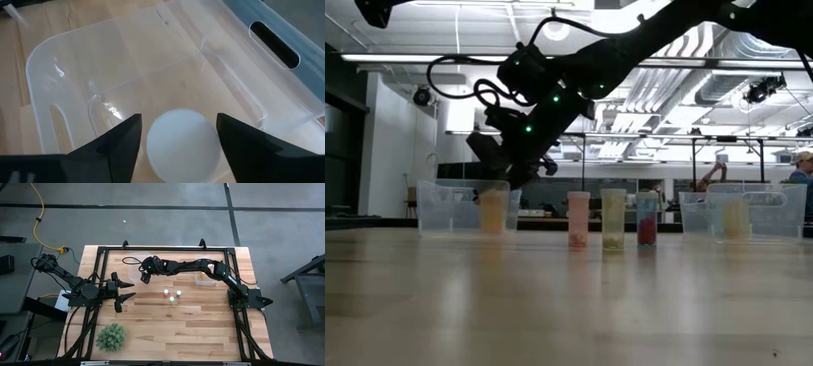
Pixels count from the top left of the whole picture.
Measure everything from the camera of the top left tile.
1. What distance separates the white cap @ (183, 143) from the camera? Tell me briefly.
9.2 cm or so.
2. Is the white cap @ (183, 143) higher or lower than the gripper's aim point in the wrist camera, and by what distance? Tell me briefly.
0.4 cm down in the wrist view.
